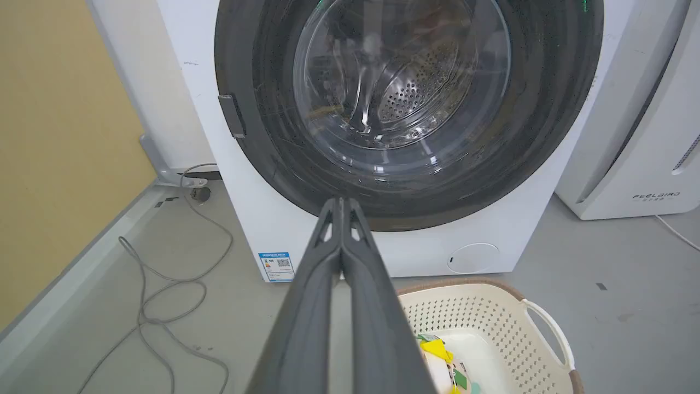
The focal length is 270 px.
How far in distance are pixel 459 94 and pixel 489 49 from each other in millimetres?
75

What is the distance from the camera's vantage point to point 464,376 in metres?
0.446

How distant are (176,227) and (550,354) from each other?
3.420 ft

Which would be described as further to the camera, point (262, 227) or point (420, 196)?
point (262, 227)

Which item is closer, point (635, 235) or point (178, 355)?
point (178, 355)

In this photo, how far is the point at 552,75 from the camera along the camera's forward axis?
1.079 ft

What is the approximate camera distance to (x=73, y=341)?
0.604 meters

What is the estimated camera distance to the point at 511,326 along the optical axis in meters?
0.478

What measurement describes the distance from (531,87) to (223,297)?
0.767m

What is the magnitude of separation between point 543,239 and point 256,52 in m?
0.852

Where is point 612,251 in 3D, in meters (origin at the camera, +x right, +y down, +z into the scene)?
(0.721, 0.166, 0.690)

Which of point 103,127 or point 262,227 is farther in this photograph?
point 103,127

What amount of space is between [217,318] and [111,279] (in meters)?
0.397

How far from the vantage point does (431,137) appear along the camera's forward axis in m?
0.459

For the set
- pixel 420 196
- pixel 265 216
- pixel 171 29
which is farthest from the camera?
pixel 265 216

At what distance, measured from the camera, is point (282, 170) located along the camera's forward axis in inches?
16.76

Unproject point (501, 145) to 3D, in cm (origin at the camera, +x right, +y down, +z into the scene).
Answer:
(23.4, -6.7, 40.1)

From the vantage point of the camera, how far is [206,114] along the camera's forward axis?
0.398m

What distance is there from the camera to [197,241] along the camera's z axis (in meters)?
0.843

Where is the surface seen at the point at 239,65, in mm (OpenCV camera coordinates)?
(-136, -158, 335)

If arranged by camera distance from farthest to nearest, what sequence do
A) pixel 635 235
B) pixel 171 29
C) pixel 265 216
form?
pixel 635 235 > pixel 265 216 > pixel 171 29

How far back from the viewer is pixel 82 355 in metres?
0.574

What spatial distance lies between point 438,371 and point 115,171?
41.49 inches
